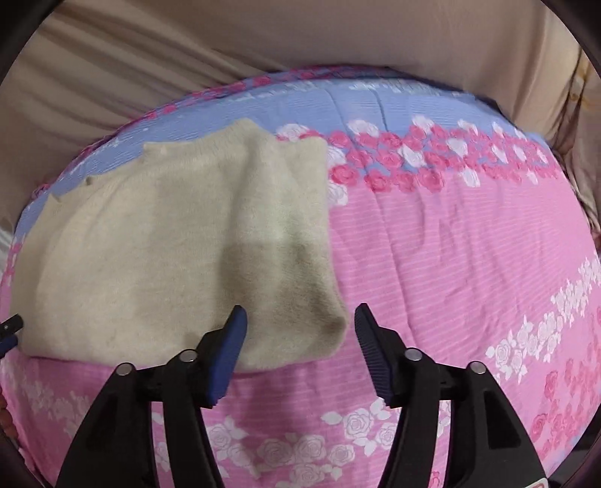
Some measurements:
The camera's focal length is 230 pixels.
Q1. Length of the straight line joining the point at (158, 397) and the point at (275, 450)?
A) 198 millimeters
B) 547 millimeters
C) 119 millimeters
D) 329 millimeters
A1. C) 119 millimeters

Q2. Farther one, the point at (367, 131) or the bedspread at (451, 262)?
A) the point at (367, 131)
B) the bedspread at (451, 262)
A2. A) the point at (367, 131)

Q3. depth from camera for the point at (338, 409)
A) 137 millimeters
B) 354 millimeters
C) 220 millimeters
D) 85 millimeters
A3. A) 137 millimeters

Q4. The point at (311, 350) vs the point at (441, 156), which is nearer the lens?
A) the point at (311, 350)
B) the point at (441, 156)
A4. A) the point at (311, 350)

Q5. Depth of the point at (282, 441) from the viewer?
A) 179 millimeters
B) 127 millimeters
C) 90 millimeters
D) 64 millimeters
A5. B) 127 millimeters

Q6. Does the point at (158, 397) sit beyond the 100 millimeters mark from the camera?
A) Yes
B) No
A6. B) No

